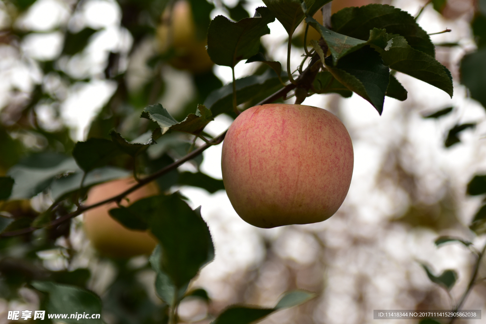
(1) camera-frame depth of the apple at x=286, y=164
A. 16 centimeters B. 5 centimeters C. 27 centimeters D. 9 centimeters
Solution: C
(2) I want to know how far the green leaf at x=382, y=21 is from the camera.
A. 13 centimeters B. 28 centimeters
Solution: B
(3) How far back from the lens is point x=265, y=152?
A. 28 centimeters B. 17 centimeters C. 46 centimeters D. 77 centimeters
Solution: A
